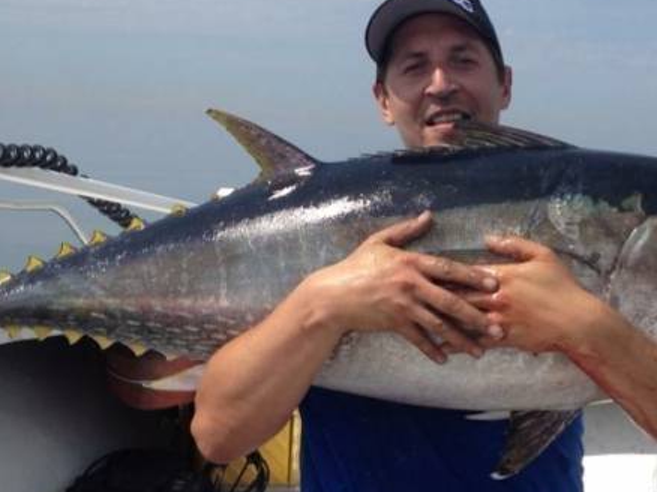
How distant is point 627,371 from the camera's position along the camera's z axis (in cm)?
188

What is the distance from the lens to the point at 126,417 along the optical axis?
5.08m

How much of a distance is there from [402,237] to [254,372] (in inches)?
14.1

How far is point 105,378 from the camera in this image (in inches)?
196

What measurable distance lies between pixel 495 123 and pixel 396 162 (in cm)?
27

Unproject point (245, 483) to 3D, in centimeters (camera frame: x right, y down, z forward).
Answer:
(-34, 96, 454)

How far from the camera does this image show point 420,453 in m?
2.20

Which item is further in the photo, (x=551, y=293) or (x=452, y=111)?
(x=452, y=111)

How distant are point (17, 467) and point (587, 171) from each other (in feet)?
9.66

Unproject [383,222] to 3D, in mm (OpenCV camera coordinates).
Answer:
(101, -42, 2076)

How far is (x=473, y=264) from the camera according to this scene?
2.00 metres

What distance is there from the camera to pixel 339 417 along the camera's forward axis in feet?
7.49

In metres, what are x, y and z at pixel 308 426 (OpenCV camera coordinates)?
(-0.04, 0.38, 2.35)

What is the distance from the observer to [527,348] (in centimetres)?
194

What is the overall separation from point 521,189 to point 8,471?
9.30ft

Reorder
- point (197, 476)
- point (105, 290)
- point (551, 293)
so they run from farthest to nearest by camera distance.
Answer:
1. point (197, 476)
2. point (105, 290)
3. point (551, 293)

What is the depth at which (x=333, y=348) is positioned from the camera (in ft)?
6.59

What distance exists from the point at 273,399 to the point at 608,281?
63cm

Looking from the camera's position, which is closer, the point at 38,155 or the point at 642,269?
the point at 642,269

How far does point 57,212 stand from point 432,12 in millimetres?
2532

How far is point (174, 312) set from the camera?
2.24 meters

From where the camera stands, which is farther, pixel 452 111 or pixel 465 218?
pixel 452 111

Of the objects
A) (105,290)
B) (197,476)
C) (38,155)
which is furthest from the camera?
(197,476)
